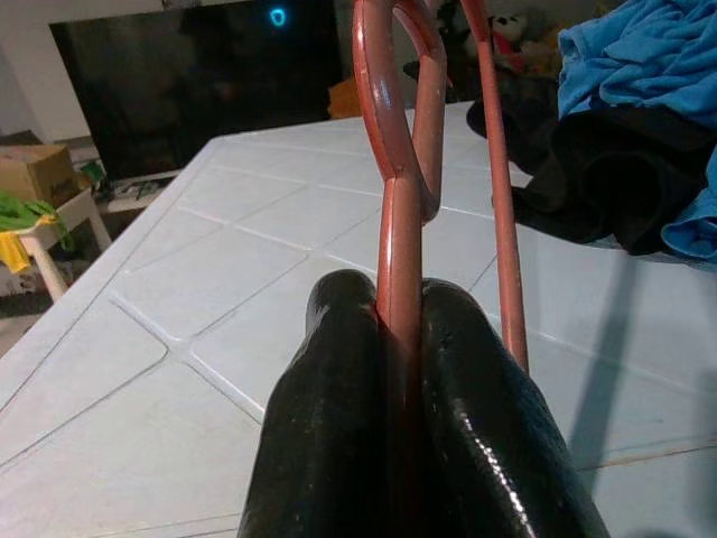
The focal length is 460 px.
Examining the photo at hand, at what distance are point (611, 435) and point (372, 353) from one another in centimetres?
13.0

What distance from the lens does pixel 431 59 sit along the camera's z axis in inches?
4.94

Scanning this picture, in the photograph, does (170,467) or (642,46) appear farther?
(642,46)

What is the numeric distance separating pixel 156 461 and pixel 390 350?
13.2 centimetres

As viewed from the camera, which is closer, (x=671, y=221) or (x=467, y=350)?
(x=467, y=350)

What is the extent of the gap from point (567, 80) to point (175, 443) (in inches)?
14.08

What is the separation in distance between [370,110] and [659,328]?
0.178 meters

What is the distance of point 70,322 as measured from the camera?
10.17 inches

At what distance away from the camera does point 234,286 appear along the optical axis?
27.6cm

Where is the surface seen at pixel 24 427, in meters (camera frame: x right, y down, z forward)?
(-0.137, 0.066, 0.186)

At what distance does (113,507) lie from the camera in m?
0.149

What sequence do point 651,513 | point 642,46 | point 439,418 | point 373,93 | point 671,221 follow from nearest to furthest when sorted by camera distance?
point 439,418 < point 373,93 < point 651,513 < point 671,221 < point 642,46

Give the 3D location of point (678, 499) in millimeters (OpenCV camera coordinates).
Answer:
(95, 69, 133)

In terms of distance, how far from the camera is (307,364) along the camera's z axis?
0.212 feet

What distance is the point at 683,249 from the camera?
239 millimetres

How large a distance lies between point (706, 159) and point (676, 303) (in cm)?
9.7

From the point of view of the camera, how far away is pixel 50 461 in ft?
0.553

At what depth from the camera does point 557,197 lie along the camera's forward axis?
11.32 inches

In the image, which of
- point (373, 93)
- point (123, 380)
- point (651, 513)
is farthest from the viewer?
point (123, 380)

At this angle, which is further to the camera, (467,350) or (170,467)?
(170,467)

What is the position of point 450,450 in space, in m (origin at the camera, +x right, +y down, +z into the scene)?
(0.012, 0.023, 0.058)

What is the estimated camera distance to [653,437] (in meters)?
0.152
